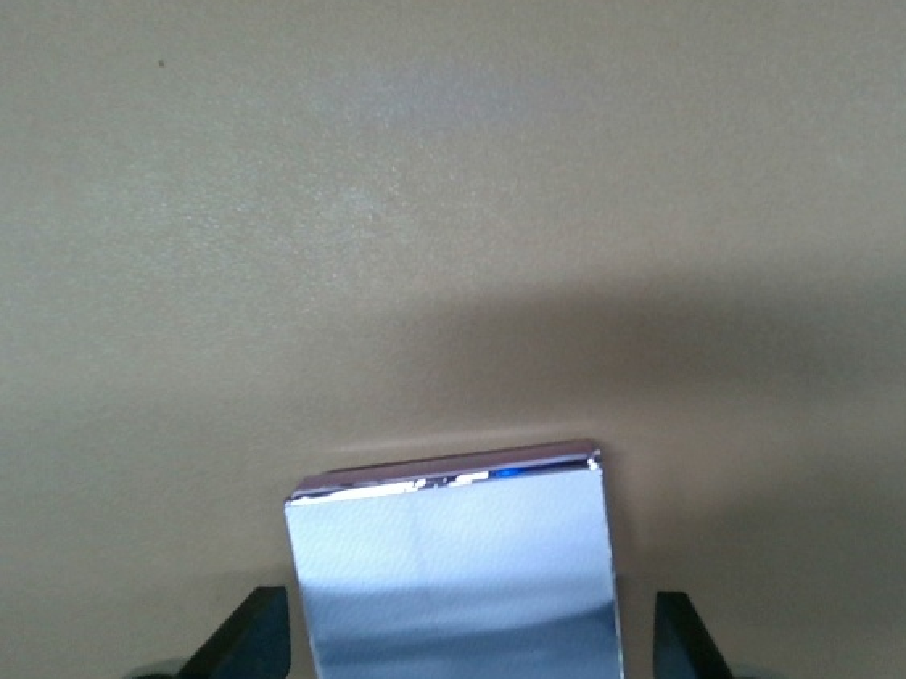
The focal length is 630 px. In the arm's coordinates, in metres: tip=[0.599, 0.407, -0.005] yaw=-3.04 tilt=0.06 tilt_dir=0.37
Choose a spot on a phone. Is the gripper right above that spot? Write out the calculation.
Phone: pixel (459, 612)
Spot straight below the gripper: (478, 607)
Error right in the picture ≈ -0.002 m
Error up in the picture ≈ 0.009 m
Picture right, in the arm's axes = (cos(yaw), sin(yaw)) = (cos(-3.04), sin(-3.04)) = (-0.995, -0.101)
Picture up, in the arm's axes = (-sin(yaw), cos(yaw)) = (0.101, -0.995)
Move = error right × picture right + error up × picture up = -0.002 × (-0.995, -0.101) + 0.009 × (0.101, -0.995) = (0.003, -0.009) m
New position = tip + move = (0.599, 0.407) + (0.003, -0.009) = (0.602, 0.398) m
Length of the move = √(0.003² + (-0.009)²) = 0.009 m
Lined up (within 0.02 m)? 0.009 < 0.02, so yes
